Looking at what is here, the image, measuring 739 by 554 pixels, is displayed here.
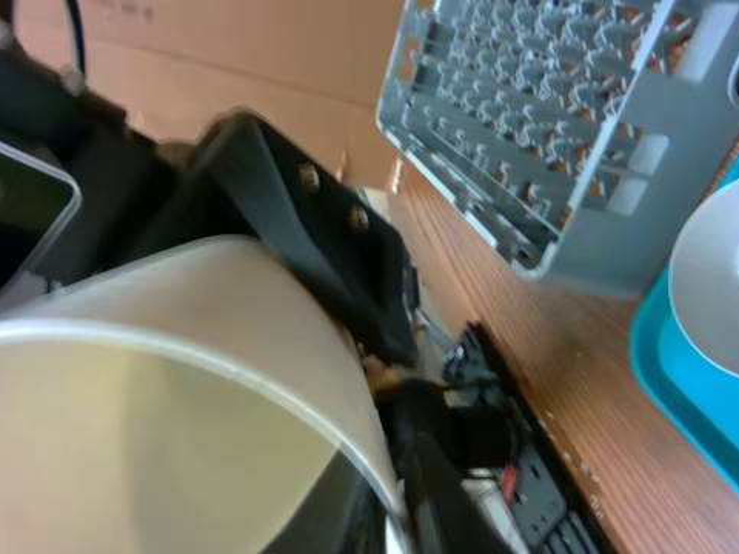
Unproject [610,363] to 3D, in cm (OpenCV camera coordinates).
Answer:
(20.8, 7.5, 42.2)

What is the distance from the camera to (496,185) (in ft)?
1.753

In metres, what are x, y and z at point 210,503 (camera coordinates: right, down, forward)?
(-0.041, 0.058, 0.129)

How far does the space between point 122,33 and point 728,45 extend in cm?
75.8

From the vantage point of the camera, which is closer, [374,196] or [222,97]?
[222,97]

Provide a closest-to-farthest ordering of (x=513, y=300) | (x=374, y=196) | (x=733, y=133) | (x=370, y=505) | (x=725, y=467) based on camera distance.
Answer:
1. (x=370, y=505)
2. (x=725, y=467)
3. (x=733, y=133)
4. (x=513, y=300)
5. (x=374, y=196)

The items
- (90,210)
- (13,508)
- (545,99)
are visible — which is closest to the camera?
(13,508)

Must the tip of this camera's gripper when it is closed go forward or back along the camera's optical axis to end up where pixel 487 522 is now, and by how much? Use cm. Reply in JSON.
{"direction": "back", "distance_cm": 3.4}

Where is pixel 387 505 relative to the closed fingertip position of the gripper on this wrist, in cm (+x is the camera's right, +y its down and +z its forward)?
(-0.1, -0.1, -2.2)

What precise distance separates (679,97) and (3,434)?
378 millimetres

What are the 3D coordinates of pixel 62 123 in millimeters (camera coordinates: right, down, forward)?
(-78, -39, 129)

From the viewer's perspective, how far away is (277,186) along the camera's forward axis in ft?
0.416

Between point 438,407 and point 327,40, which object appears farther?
point 327,40

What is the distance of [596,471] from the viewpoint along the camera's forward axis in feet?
1.383

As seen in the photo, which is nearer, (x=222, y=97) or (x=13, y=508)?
(x=13, y=508)

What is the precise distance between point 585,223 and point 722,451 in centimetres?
17.5

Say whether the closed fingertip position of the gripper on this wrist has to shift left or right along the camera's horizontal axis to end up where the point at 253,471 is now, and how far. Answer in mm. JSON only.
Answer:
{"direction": "left", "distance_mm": 34}

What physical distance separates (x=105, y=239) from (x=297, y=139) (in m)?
0.756

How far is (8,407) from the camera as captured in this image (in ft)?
0.340

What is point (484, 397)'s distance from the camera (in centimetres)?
54.3

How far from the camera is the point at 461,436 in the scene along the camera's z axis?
0.465 meters

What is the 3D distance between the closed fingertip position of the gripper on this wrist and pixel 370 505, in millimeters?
24

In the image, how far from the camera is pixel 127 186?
146 millimetres

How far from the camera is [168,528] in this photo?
0.398 ft

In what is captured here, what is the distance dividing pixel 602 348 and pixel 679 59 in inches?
9.30

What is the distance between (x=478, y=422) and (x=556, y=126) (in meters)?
0.296

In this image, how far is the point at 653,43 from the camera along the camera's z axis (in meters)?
0.293
